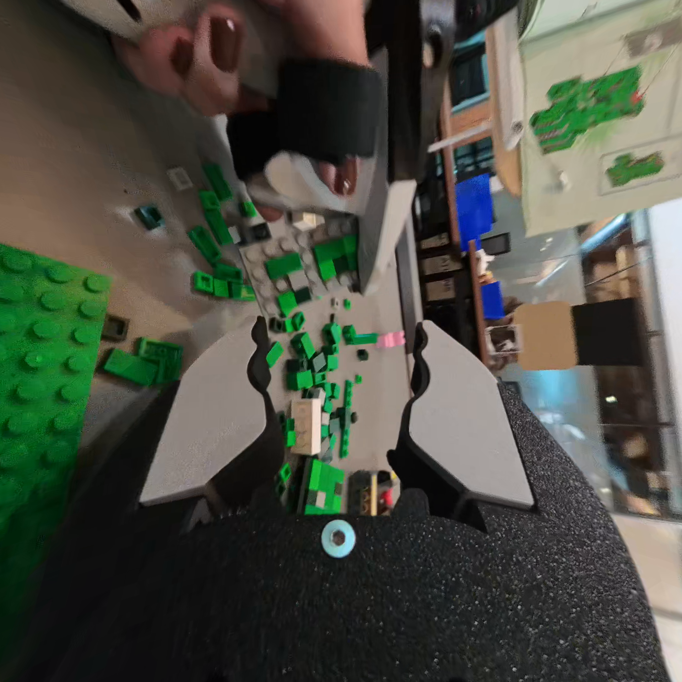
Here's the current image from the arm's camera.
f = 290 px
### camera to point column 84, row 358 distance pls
8.2 centimeters

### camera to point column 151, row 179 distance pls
11.3 centimeters

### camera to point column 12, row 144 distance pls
7.9 centimeters

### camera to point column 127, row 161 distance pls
10.6 centimeters

